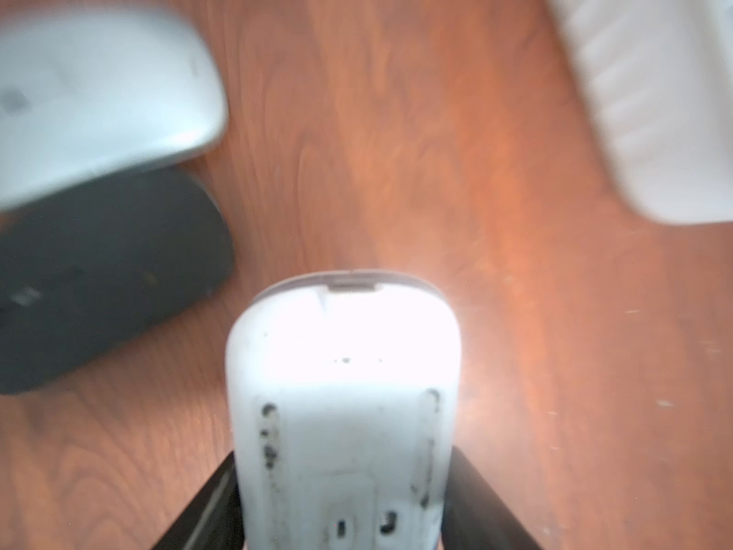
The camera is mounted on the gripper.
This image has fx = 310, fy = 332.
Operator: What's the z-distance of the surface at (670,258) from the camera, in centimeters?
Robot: Roughly 19.6 centimeters
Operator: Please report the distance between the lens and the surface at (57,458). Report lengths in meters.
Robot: Roughly 0.125 meters
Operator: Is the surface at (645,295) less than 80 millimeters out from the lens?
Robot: No
